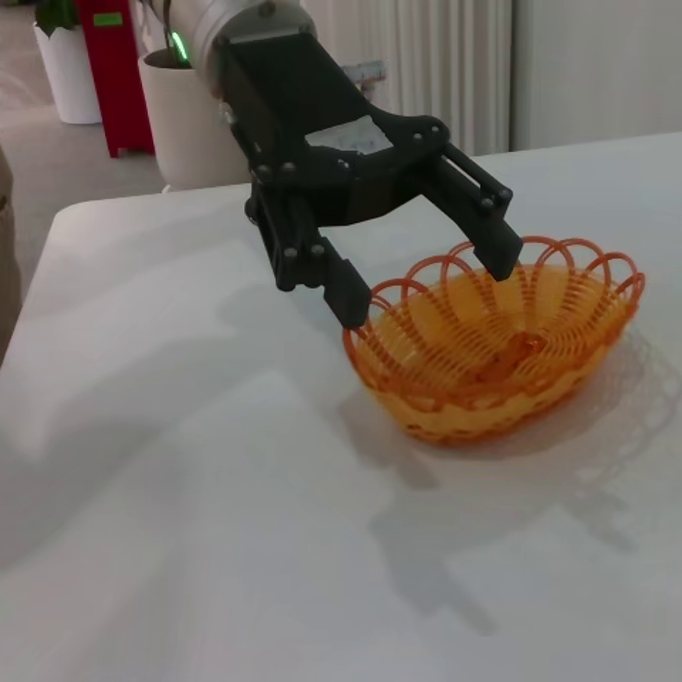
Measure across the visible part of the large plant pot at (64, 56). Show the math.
Real size ≈ 33.9 cm
Opposite edges: (58, 28), (83, 123)
Apparent size = sqrt((83 - 58)^2 + (123 - 28)^2) = 98 px
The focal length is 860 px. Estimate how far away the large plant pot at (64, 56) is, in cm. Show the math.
Depth = focal length * real size / apparent size = 860 * 33.9 / 98 = 297.5 cm
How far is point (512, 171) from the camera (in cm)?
73.0
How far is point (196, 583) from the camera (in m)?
0.343
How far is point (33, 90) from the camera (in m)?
3.809
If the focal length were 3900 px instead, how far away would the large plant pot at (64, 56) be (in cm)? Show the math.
Depth = focal length * real size / apparent size = 3900 * 33.9 / 98 = 1349.1 cm
